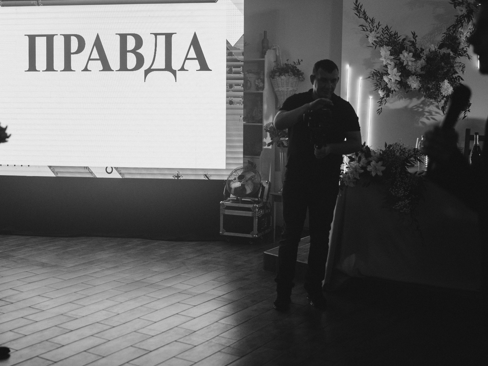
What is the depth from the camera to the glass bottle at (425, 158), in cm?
556.4
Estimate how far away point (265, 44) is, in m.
7.683
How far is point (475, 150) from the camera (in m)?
5.470
